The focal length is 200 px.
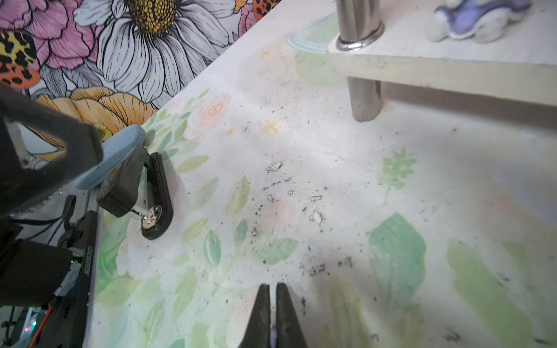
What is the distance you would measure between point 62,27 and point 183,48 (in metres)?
0.195

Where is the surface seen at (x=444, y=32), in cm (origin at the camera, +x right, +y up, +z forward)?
(8.6, 7.2, 9.8)

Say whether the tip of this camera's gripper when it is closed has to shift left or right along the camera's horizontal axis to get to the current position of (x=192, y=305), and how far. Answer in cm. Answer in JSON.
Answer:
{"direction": "left", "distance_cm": 6.6}

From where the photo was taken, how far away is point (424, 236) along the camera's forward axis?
118 millimetres

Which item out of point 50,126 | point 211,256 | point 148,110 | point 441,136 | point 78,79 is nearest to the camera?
point 50,126

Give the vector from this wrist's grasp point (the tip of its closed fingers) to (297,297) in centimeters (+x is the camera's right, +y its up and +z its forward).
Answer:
(1.8, -2.1, 3.8)

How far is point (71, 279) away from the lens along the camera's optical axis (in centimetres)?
22.9

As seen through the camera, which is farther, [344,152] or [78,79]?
[78,79]

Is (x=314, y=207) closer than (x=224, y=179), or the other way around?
(x=314, y=207)

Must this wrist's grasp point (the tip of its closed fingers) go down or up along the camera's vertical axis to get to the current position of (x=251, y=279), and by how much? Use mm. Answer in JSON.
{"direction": "down", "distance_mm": 19}

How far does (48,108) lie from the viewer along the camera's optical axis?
0.274 feet

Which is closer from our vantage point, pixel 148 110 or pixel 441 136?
pixel 441 136

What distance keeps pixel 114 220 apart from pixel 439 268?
14.59 inches

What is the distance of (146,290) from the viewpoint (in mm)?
193

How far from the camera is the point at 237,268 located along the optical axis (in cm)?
16.1

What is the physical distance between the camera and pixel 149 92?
450 millimetres

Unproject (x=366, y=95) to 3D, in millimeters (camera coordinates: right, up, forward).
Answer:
(76, 67, 158)

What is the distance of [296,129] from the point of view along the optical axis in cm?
21.3

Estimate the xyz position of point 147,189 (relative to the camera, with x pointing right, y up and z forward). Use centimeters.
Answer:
(-16.6, -0.7, 25.8)

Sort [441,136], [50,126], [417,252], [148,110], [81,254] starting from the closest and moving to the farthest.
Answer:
1. [50,126]
2. [417,252]
3. [441,136]
4. [81,254]
5. [148,110]

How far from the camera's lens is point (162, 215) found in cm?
22.4

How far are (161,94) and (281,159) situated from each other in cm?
41.9

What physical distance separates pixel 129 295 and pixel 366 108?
28.5cm

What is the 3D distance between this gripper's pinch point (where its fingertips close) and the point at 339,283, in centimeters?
5.4

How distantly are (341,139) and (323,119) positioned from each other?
0.035 m

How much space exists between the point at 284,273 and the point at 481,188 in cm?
13.5

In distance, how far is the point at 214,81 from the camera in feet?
1.244
